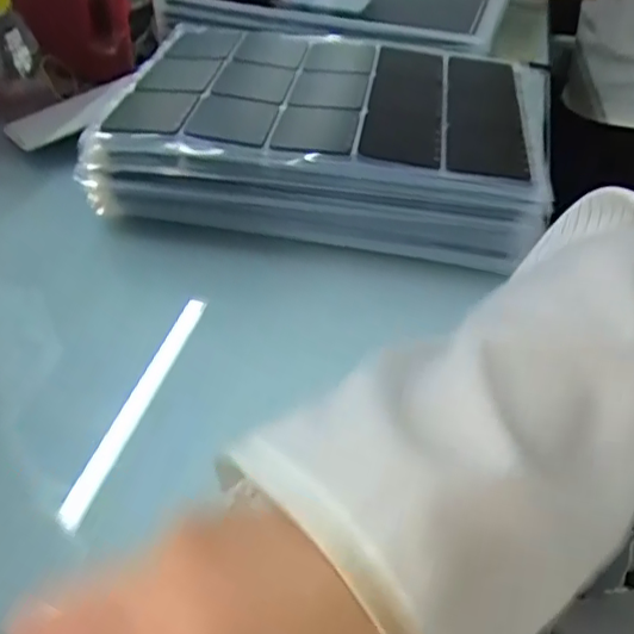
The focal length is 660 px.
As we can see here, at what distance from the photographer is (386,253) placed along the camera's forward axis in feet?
1.325

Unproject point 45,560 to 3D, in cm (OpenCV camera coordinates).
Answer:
(-22.8, 20.5, 55.8)

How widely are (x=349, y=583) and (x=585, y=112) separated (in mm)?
1022

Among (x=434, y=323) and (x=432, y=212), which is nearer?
(x=432, y=212)

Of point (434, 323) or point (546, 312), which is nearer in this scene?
point (546, 312)

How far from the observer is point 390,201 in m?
0.385

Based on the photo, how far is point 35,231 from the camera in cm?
50.1

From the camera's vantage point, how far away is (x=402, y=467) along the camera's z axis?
206 mm

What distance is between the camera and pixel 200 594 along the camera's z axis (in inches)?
6.95

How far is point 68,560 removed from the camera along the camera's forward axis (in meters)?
0.559

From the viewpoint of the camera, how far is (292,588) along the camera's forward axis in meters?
0.180

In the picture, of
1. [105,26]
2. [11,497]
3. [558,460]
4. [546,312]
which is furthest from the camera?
[105,26]

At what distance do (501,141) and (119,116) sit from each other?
10.25 inches

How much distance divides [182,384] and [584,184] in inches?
32.11

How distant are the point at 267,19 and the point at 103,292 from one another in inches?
11.59

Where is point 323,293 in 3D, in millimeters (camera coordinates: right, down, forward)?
(4, -16, 448)

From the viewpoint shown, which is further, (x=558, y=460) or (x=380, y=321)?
(x=380, y=321)

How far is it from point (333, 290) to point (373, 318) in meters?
0.035

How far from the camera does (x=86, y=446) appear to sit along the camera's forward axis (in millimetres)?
562

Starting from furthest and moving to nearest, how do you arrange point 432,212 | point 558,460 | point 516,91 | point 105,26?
point 105,26 → point 516,91 → point 432,212 → point 558,460

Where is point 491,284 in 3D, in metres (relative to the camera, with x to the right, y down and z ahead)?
(0.106, -0.020, 0.403)

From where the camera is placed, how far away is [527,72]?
0.647 metres

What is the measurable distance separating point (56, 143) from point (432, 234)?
27.8 cm
